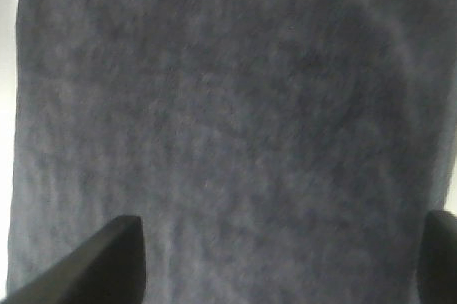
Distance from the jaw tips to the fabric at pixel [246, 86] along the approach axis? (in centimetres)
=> The fabric at pixel [246, 86]: 14.5cm.
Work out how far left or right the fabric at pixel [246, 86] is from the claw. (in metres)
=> About 0.014m left, I think.
